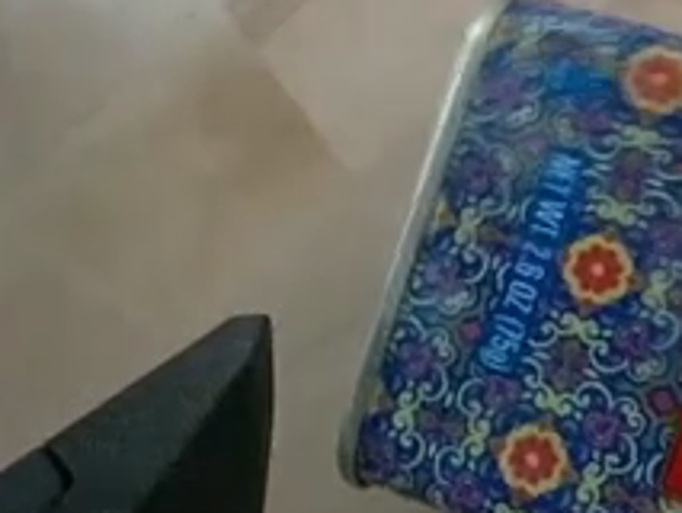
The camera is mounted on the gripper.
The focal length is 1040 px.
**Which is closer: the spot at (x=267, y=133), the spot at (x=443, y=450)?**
The spot at (x=443, y=450).

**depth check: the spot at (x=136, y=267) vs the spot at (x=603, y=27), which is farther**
The spot at (x=136, y=267).

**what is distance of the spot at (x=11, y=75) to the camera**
~20.7 cm.

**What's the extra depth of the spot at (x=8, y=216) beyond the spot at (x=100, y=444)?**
~12.7 cm.

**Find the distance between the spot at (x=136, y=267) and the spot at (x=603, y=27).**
~10.5 cm.

